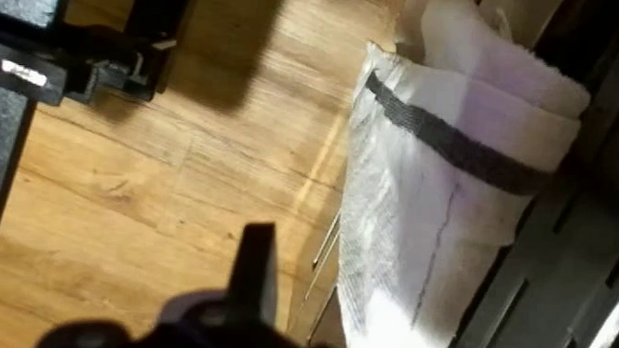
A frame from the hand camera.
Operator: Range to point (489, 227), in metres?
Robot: 0.28 metres
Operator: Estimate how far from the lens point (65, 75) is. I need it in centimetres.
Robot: 27 centimetres
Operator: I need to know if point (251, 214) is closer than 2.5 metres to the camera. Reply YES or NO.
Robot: YES
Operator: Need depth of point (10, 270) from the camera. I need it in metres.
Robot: 1.22 metres
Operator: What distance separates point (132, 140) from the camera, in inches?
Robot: 46 inches
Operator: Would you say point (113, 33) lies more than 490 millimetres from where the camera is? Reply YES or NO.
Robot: NO
